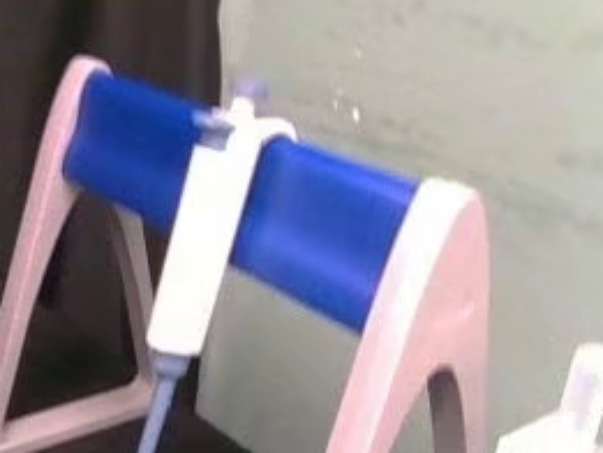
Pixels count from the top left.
Q1. If I'm looking through this camera, how far away is point [271, 132]?
A1. Roughly 44.3 cm

Q2. Please compare point [58, 359] and point [204, 357] and say which is nearer to the camera.
A2. Point [58, 359]

Q3. nearer the camera? point [398, 241] or point [354, 125]
A3. Point [398, 241]

Q4. From where this photo was taken, how far away is point [347, 276]?
A4. Roughly 41.0 cm

Q5. Give the 3D distance separating point [354, 125] and point [347, 276].
A5. Roughly 51.6 cm

Q6. What is the distance between the camera and point [91, 216]?
A6. Roughly 97.8 cm

